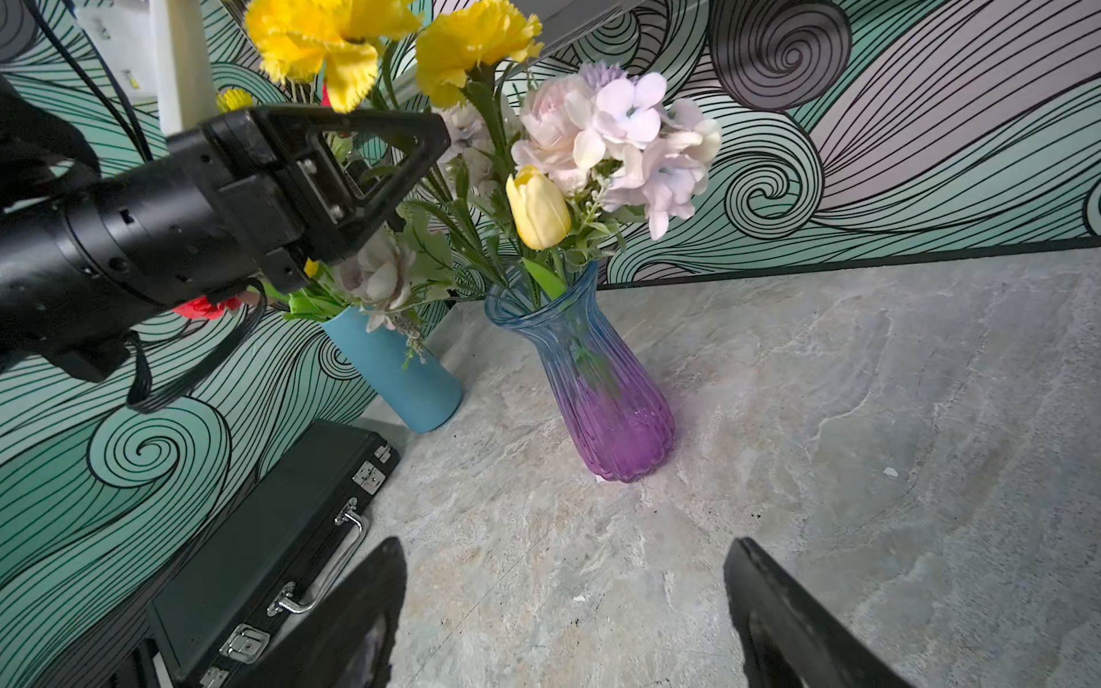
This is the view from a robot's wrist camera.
how wide would u say the yellow tulip is
I need it in inches. Digits only. -> 1.2
How far does the yellow tulip lie from the point of view of this shot (inches)? Digits only. -> 8.3
The black case is how far from the camera (inches)? Digits only. -> 19.5
